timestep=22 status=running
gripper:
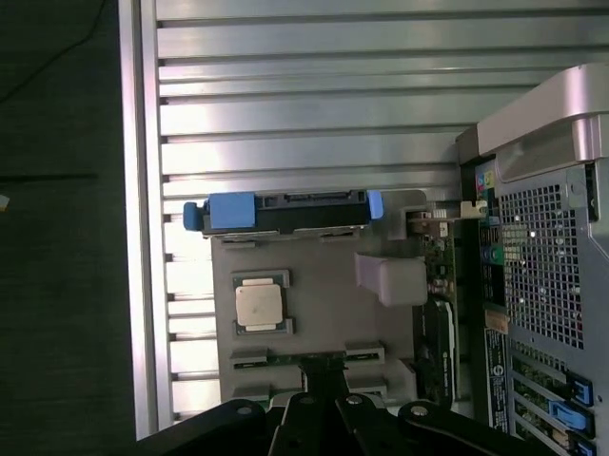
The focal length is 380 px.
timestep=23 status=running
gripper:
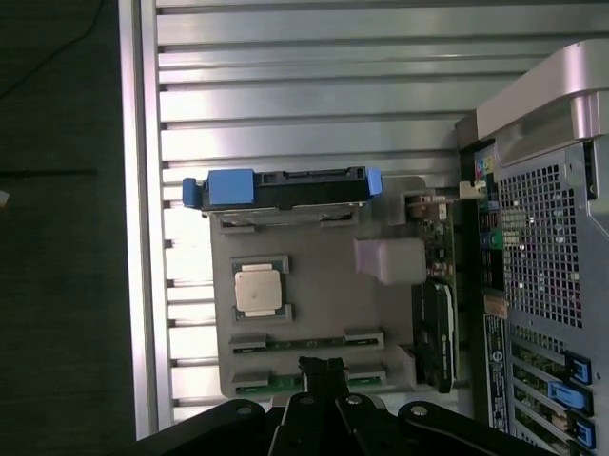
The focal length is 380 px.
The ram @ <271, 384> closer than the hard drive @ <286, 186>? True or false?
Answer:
False.
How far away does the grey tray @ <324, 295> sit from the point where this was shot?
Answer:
The grey tray @ <324, 295> sits about 370 millimeters away.
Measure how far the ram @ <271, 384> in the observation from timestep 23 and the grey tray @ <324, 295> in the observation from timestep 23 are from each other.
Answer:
Looks like 97 millimeters.
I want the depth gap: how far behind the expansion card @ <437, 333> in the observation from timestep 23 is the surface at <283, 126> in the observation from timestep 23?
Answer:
About 81 millimeters further away.
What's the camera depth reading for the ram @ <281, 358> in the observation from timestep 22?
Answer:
About 361 millimeters.
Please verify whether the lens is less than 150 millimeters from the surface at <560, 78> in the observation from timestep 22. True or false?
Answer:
False.
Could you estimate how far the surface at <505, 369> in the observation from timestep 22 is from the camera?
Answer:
Somewhere near 362 millimeters.
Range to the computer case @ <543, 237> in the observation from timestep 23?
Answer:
275 millimeters or so.
